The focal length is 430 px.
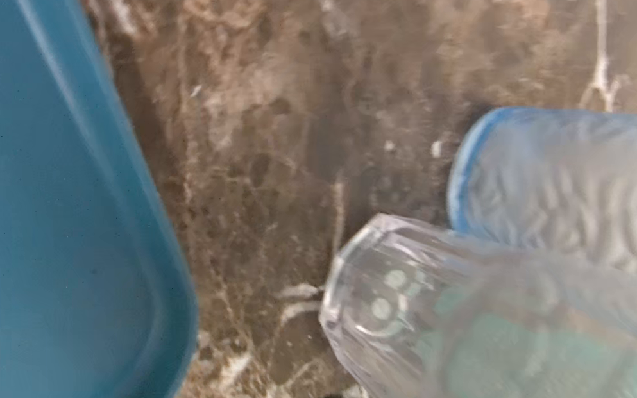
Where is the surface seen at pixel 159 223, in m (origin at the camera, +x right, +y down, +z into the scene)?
(-0.042, 0.006, 0.109)

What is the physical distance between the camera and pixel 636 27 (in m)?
0.30

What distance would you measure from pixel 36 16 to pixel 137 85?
0.094ft

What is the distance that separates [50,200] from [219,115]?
5.2cm

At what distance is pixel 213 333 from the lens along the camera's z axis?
0.14 meters

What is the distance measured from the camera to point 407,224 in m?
0.18

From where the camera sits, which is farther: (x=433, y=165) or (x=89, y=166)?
(x=433, y=165)

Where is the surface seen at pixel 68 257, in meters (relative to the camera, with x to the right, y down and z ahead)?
(-0.064, 0.014, 0.101)

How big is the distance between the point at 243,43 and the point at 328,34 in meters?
0.03

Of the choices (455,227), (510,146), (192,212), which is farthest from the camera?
(455,227)

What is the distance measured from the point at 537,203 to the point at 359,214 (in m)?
0.07

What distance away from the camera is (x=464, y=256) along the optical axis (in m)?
0.16

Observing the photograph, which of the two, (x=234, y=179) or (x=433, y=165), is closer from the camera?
(x=234, y=179)

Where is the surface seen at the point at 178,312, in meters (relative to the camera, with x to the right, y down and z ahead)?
(-0.042, 0.031, 0.124)

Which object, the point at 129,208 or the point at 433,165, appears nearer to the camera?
the point at 129,208

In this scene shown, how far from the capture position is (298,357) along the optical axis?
17.9 cm

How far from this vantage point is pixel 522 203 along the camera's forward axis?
0.634ft

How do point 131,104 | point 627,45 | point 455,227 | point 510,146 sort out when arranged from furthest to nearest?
point 627,45
point 455,227
point 510,146
point 131,104

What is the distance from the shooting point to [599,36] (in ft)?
0.90

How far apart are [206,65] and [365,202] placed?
0.287 ft

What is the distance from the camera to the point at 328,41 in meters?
0.15

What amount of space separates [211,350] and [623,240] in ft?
0.47

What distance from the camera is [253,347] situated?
16.0 centimetres
